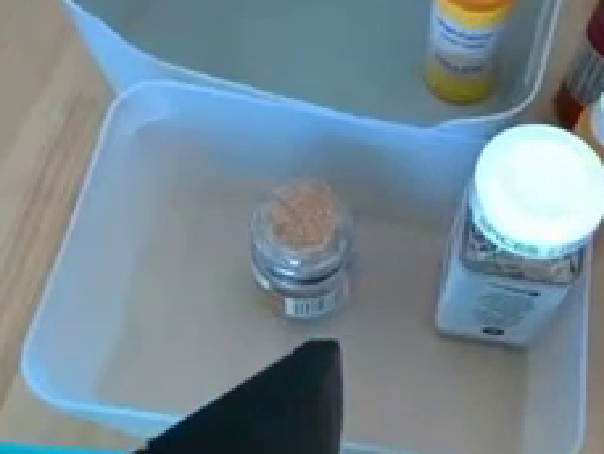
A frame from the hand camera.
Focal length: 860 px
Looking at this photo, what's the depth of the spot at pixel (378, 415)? About 34.4 centimetres.
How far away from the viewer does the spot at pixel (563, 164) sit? Roughly 27.0 centimetres.
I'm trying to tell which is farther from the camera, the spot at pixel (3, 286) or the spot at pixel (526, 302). The more distant is the spot at pixel (3, 286).
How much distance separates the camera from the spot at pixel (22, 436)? That's 34.8 centimetres.
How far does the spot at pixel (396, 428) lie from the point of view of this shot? Around 34.1 centimetres.
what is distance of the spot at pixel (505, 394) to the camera 34.6 centimetres from the camera.
